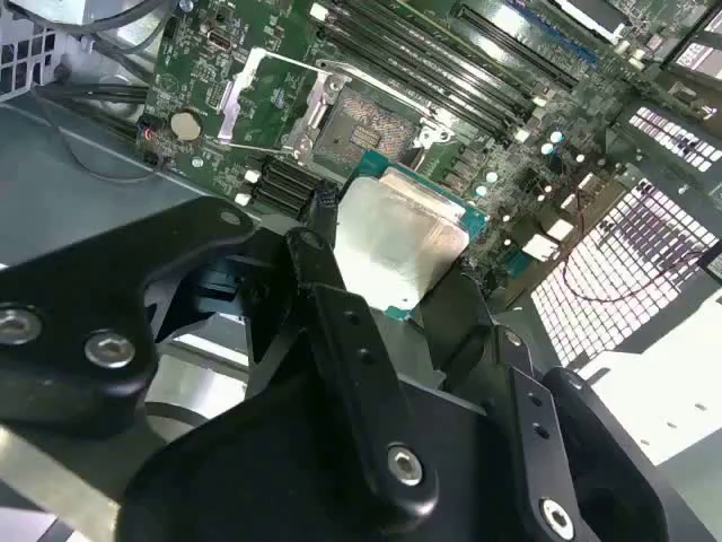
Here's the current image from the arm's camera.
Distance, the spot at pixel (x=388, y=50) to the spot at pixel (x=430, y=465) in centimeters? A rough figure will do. 27 centimetres.
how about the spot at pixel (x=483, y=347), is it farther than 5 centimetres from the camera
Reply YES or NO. YES.
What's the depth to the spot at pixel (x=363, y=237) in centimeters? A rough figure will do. 14 centimetres.
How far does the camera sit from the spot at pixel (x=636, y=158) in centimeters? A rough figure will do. 29 centimetres.
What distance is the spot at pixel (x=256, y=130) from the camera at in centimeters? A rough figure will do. 31 centimetres.
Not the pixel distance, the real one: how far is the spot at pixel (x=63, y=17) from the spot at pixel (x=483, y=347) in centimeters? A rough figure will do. 23 centimetres.
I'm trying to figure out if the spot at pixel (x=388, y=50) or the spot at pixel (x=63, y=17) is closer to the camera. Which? The spot at pixel (x=63, y=17).
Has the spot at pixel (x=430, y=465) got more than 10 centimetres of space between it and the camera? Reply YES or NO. NO.
